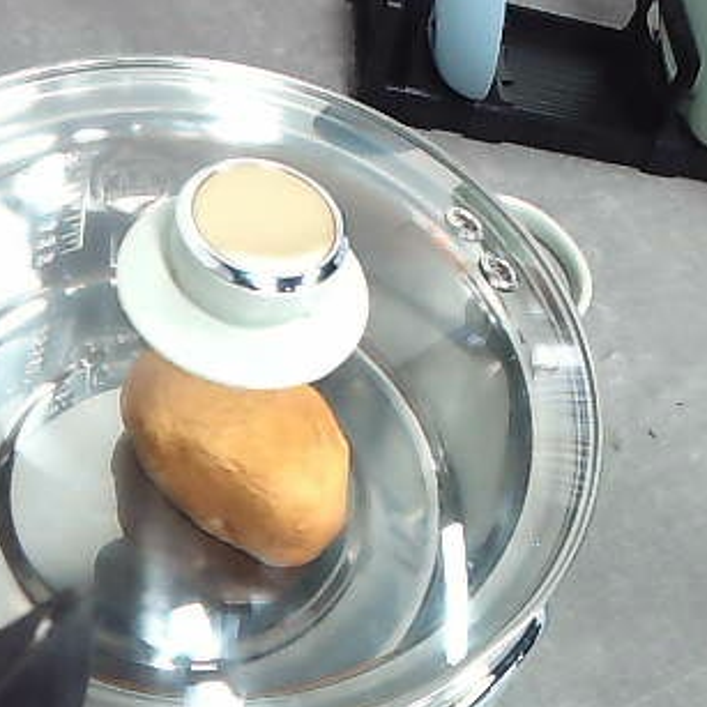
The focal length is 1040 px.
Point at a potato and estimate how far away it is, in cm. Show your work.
Pixel: (247, 459)
Opposite edges: (135, 442), (349, 488)
Size in pixels = sqrt((349 - 135)^2 + (488 - 442)^2) = 219 px
True size ≈ 7.6 cm
Depth = focal length * true size / size in pixels = 1040 * 7.6 / 219 = 36.1 cm
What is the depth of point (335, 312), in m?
0.294
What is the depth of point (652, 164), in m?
0.665
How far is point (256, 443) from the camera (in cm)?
34.3
